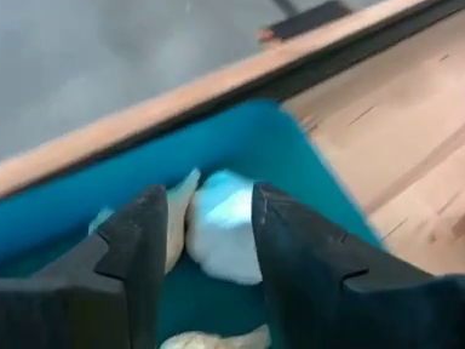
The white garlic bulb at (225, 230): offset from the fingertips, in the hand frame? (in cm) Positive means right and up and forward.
[1.2, -5.1, 6.3]
